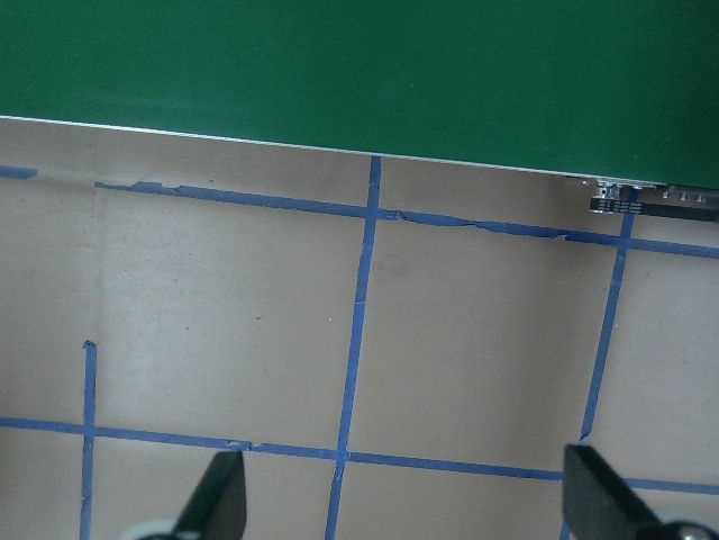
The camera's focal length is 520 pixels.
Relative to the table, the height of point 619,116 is 74 millimeters.
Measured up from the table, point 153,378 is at 0 millimeters.
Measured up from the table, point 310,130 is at 75 millimeters.
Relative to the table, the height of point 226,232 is 0 millimeters.
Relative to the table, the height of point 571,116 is 75 millimeters.
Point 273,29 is 71 millimeters above the table.
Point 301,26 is 71 millimeters above the table.
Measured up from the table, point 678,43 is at 73 millimeters.
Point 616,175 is 76 millimeters above the table.
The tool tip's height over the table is 333 millimeters.
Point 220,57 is 72 millimeters above the table.
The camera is 482 millimeters above the table.
